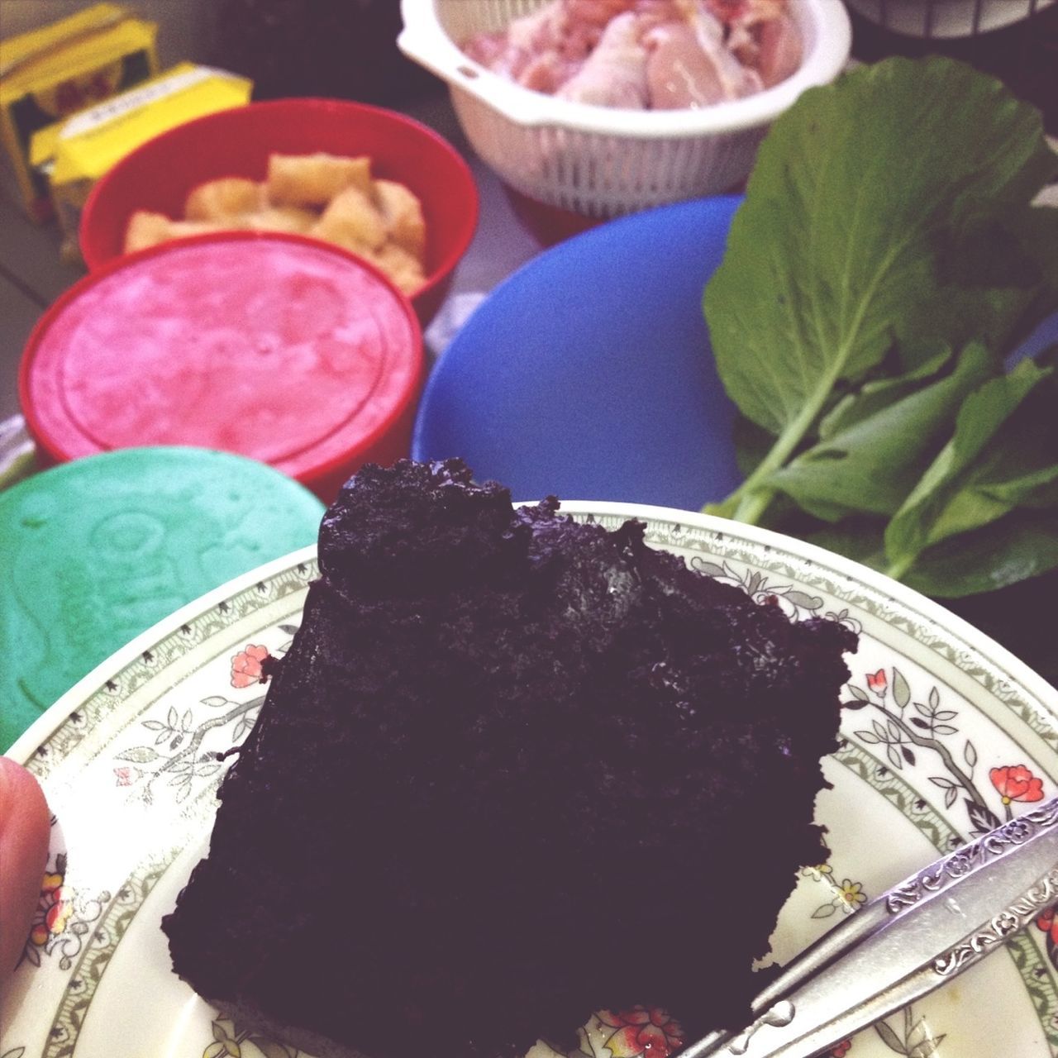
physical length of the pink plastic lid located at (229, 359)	15cm
